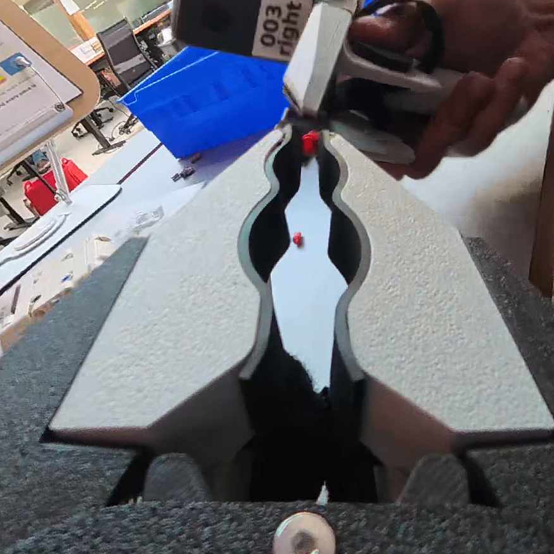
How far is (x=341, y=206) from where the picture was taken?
10.4 centimetres

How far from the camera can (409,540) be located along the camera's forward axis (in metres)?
0.06

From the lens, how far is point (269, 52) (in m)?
0.29

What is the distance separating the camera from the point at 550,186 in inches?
10.51

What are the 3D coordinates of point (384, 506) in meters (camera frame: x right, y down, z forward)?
(0.012, 0.023, 0.058)

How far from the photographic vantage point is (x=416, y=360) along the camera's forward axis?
0.07 metres

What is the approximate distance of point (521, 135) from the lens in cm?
29.7

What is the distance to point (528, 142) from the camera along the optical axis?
288 mm

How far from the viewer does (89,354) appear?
79mm

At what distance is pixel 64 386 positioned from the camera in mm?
75
